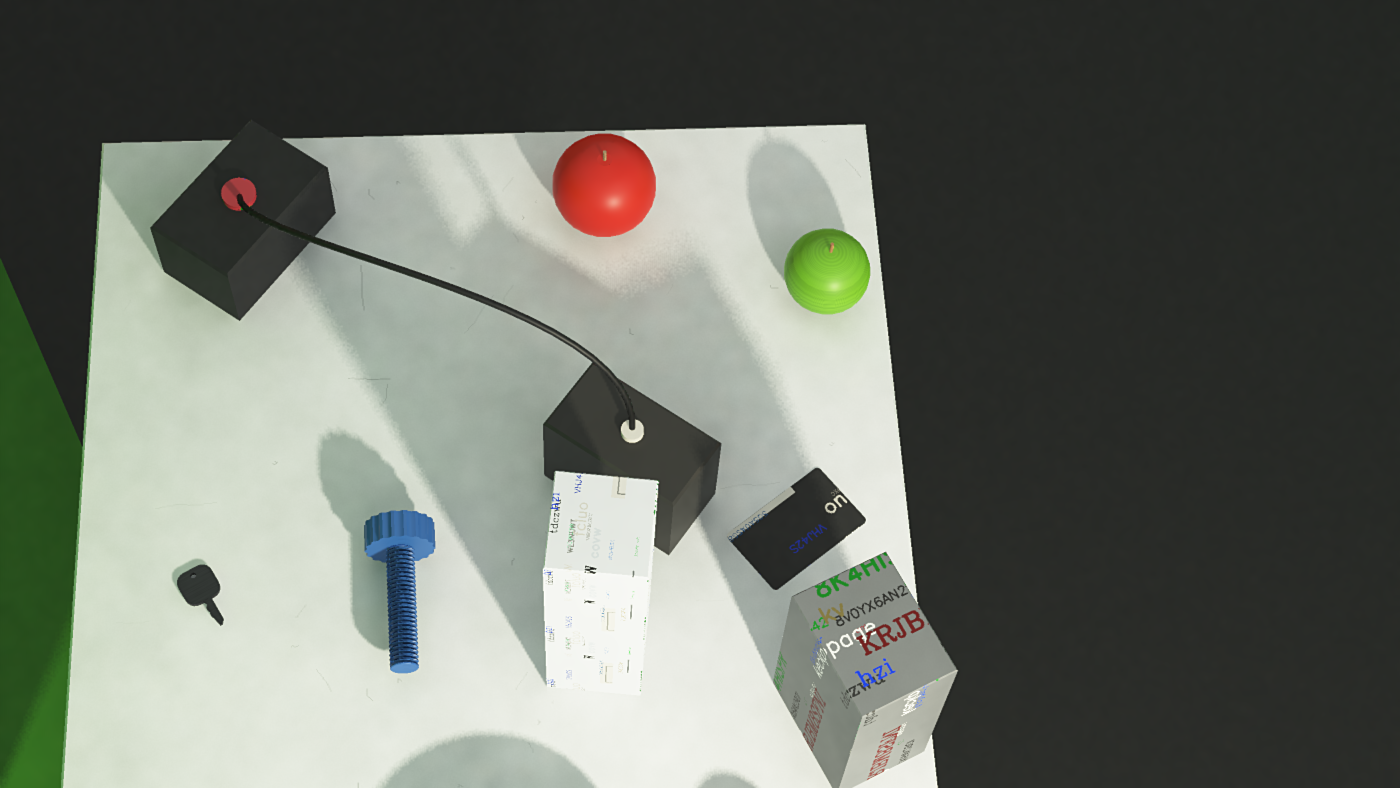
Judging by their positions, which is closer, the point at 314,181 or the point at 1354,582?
the point at 314,181

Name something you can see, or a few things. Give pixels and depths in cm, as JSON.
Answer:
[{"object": "card", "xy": [796, 528], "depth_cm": 164.8}, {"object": "key", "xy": [201, 589], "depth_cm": 160.4}]

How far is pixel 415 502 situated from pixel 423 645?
0.107 m

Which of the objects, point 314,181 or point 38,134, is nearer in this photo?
point 314,181

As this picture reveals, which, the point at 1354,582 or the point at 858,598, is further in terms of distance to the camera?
the point at 1354,582

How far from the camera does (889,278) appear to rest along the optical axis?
8.391ft

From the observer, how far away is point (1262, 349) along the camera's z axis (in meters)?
2.539

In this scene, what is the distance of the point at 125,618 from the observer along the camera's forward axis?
159.6cm

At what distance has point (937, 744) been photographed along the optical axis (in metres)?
2.319

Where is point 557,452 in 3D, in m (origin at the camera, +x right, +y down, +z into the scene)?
(-0.097, 0.040, 1.607)

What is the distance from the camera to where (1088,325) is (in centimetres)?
254.2

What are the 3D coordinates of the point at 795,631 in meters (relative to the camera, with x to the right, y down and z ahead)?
(0.060, 0.150, 1.483)

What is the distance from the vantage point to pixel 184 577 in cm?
160.7

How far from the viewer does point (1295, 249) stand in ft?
8.525

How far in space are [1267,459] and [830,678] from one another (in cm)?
115.5

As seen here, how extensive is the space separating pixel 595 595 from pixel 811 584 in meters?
0.242

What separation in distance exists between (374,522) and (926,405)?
1.012 m

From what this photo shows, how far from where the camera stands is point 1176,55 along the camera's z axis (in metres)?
2.710
